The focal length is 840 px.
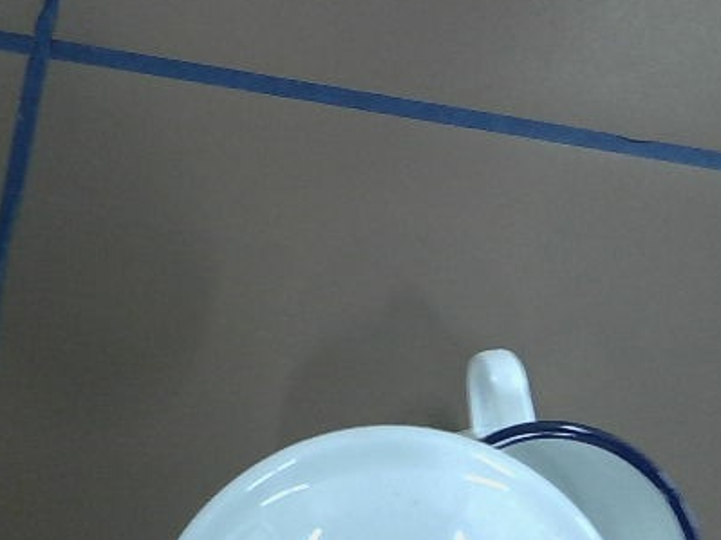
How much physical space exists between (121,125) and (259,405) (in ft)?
0.50

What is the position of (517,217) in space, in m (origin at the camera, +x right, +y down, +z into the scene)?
(0.079, -0.026, 0.423)

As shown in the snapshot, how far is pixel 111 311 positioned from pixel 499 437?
7.66 inches

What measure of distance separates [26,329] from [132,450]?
0.08 meters

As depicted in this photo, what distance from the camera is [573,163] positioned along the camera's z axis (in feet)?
1.41

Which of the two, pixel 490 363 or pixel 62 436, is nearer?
pixel 490 363

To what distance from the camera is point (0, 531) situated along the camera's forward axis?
0.38 meters

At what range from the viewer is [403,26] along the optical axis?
430 mm

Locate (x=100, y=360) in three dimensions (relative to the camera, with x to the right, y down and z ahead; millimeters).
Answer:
(-123, 43, 394)

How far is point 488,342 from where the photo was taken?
413 millimetres

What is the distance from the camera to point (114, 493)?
38.6 cm

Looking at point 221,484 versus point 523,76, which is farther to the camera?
point 523,76

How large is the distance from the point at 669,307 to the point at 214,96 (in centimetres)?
25.1

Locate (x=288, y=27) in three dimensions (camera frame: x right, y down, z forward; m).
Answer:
(-0.037, -0.122, 0.424)

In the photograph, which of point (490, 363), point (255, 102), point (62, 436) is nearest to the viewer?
point (490, 363)

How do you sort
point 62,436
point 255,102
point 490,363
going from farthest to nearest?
point 255,102 → point 62,436 → point 490,363

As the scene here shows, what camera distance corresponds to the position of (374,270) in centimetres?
41.2

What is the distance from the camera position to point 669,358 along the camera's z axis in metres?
0.42

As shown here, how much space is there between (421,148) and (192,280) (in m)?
0.13

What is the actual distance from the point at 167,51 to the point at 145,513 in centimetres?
22.4

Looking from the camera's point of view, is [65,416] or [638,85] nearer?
[65,416]

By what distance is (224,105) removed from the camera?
416 millimetres

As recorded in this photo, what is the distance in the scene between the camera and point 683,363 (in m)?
0.42
